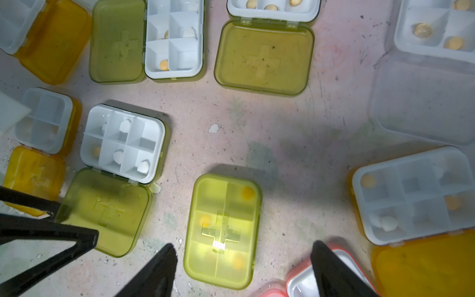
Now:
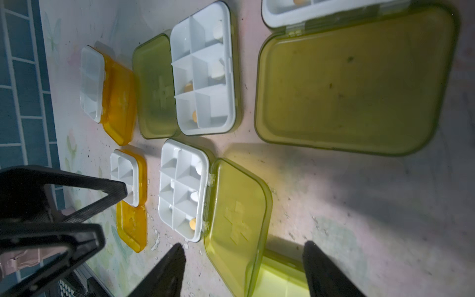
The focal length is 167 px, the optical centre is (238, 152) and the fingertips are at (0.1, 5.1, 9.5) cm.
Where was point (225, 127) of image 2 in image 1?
[193, 72]
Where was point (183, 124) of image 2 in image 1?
[149, 69]
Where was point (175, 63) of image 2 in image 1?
[150, 18]
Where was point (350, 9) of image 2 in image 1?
[274, 18]
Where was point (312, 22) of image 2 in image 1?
[255, 19]
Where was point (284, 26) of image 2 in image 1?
[240, 17]
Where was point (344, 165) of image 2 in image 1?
[267, 107]
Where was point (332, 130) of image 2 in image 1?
[262, 84]
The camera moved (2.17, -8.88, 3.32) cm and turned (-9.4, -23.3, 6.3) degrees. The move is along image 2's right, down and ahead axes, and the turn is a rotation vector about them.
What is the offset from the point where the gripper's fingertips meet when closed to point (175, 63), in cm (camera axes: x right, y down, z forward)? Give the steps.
Match in image 1: (150, 18)
Lens distortion: small, but non-square pixels can throw off triangulation
Depth by eye ~ 16.0 cm
Right of the camera ~ -6.0 cm
Down from the camera ~ -7.9 cm
From the fingertips = (right, down, depth) - fingertips = (-6.0, -7.9, 16.0) - (0.1, 5.1, 9.5) = (-6.1, -13.0, 6.5) cm
Would the fingertips close on that exact spot? no
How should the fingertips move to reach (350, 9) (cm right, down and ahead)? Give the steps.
Match in image 1: (274, 18)
Lens distortion: small, but non-square pixels can throw off triangulation
Depth by eye ~ 9.3 cm
Right of the camera ~ 6.2 cm
Down from the camera ~ -7.5 cm
From the fingertips = (right, down, depth) - fingertips = (6.2, -7.5, 9.3) - (0.1, 5.1, 9.5) = (6.1, -12.6, -0.2) cm
Would the fingertips close on that exact spot? no
